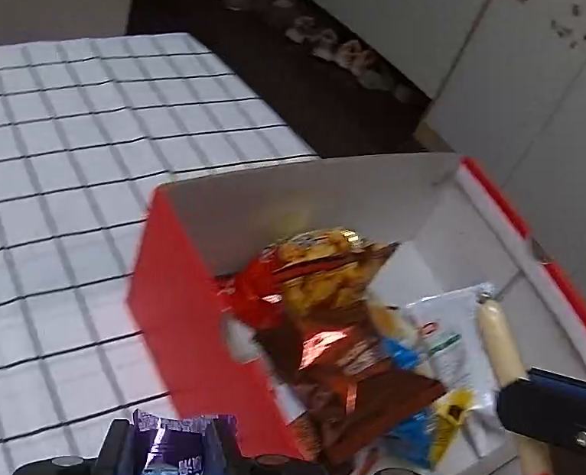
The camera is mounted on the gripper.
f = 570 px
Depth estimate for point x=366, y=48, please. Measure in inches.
91.3 inches or so.
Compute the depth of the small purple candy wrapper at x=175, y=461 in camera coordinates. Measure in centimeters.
13.1 centimeters from the camera.
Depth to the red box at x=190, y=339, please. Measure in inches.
11.4 inches or so.
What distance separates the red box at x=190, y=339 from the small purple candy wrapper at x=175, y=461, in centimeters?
Best guess: 16.0 centimeters.
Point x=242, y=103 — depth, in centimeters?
Close to 57.3 centimeters.
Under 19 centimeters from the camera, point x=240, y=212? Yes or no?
no
